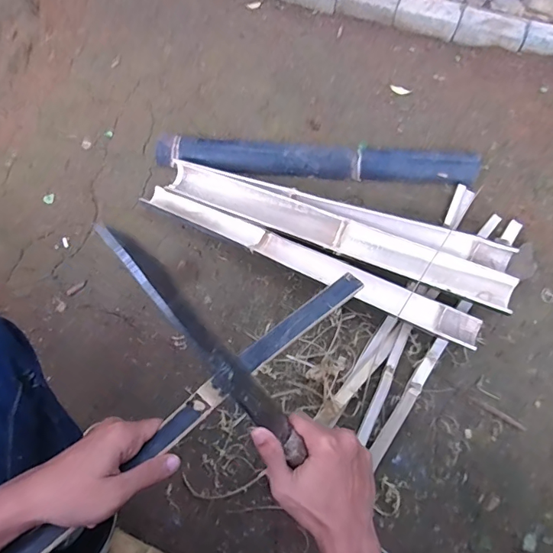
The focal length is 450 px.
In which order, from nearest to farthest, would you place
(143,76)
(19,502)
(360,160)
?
(19,502), (360,160), (143,76)

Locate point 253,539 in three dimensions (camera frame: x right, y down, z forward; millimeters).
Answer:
(-46, 517, 890)

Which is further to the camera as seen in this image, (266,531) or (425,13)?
(425,13)

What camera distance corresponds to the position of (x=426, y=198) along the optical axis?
1288 mm

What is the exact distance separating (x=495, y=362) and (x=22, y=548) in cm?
100.3

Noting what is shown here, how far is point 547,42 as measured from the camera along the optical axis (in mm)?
1518

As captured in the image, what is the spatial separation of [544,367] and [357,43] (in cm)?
120.1

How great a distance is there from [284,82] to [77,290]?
921 millimetres

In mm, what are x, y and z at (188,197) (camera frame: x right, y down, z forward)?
(-246, -220, 1264)

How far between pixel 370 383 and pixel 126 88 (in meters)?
1.18

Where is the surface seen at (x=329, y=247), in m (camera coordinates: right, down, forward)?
(0.133, -0.074, 1.134)

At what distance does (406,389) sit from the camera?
1.01 meters

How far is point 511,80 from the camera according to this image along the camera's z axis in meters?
1.52

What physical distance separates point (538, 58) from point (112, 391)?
1.69m

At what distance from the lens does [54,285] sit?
115.1cm

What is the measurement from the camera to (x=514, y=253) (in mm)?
1098

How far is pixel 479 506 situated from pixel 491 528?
43 millimetres

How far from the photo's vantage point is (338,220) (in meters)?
1.15

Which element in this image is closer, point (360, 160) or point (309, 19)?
point (360, 160)

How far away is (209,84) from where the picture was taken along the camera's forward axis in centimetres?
148.1

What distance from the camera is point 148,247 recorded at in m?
1.21

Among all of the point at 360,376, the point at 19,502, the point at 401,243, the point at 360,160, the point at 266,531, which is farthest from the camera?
the point at 360,160
